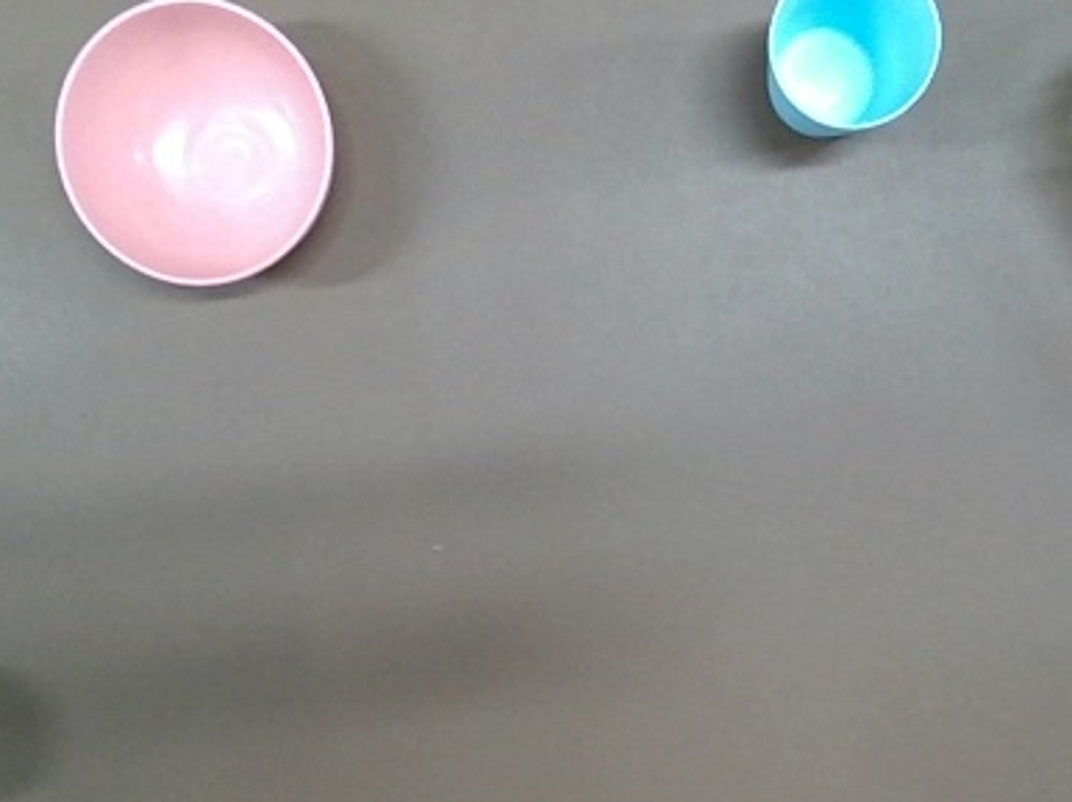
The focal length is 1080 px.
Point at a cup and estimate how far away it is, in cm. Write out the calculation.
Position in the image: (859, 20)
Endpoints: (767, 44), (940, 44)
Apparent size = 940 - 767 = 173 px
Real size ≈ 8.5 cm
Distance = focal length * real size / apparent size = 1080 * 8.5 / 173 = 53.1 cm
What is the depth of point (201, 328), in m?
0.58
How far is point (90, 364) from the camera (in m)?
0.58
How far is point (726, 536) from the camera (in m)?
0.59
